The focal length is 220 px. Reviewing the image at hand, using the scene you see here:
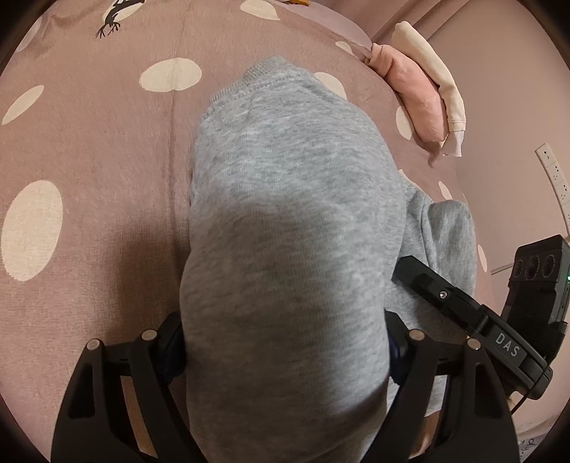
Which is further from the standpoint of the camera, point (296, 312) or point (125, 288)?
point (125, 288)

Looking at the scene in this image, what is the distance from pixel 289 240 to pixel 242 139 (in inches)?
2.11

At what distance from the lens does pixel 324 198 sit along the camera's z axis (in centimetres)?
8.1

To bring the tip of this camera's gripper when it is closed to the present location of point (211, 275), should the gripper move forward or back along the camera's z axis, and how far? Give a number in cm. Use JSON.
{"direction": "back", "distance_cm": 5.3}

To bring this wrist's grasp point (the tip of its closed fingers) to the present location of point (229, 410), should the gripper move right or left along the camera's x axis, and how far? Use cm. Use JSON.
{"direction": "left", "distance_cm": 2.0}

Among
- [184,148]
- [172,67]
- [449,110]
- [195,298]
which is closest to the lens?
[195,298]

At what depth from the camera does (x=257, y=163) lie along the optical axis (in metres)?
0.09

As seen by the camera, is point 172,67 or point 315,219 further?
point 172,67

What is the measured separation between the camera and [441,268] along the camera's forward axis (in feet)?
0.41

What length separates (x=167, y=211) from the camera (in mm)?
113

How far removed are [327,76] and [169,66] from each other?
0.20 m

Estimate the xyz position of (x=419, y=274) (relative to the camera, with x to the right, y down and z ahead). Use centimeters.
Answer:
(8.3, 2.5, 11.7)

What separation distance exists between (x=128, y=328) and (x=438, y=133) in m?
0.49

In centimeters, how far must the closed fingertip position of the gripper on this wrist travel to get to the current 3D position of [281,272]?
6.3

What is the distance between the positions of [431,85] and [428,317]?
396 millimetres

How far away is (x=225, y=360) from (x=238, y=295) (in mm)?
25

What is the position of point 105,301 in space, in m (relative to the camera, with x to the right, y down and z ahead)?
(-0.091, 0.034, 0.080)

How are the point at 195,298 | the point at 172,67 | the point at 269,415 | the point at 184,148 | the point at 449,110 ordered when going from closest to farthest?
the point at 269,415
the point at 195,298
the point at 184,148
the point at 172,67
the point at 449,110

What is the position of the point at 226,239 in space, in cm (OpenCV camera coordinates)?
(-2.2, 0.2, 8.0)

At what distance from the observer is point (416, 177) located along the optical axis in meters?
0.29

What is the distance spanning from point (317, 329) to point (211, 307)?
0.04m

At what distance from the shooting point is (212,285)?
0.08 metres

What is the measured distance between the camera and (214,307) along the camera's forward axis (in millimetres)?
73

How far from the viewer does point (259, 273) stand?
0.07 metres

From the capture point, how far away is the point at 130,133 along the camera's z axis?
0.12 m

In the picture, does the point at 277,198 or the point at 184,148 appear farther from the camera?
the point at 184,148

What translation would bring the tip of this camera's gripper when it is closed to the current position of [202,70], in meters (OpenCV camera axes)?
(-0.084, -0.202, 0.037)
